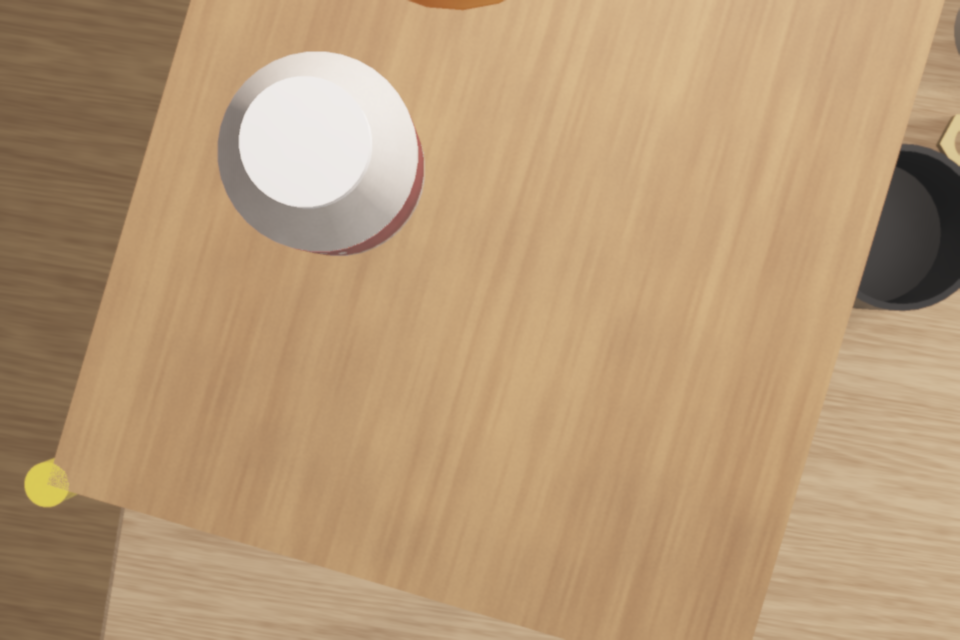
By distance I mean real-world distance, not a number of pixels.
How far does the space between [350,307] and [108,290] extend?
0.225 ft

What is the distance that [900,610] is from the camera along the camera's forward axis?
50.49 inches

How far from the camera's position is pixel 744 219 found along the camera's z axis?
794mm

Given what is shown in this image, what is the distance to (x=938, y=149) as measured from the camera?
1.279m

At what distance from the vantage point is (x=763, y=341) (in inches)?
31.28

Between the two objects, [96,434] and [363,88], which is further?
[96,434]

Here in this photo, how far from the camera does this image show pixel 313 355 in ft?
2.608

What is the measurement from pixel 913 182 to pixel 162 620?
15.57 inches

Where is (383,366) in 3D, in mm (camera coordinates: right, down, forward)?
(-27, 13, 795)

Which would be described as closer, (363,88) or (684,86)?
(363,88)

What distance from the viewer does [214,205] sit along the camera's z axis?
794 millimetres

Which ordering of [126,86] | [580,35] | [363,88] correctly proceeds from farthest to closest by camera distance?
[126,86] > [580,35] > [363,88]

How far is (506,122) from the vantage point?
0.794 metres

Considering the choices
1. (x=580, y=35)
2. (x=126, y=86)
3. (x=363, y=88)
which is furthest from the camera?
(x=126, y=86)

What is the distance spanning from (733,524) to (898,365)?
0.502m

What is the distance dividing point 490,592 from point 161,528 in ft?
1.673

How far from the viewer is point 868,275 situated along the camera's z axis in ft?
4.189

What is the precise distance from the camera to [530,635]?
128.3 cm

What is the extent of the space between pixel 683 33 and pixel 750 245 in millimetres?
63

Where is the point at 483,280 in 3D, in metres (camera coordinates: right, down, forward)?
(0.001, -0.011, 0.794)

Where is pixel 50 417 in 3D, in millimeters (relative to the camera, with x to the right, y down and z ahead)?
(-336, 76, 2203)

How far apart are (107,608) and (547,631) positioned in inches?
20.70
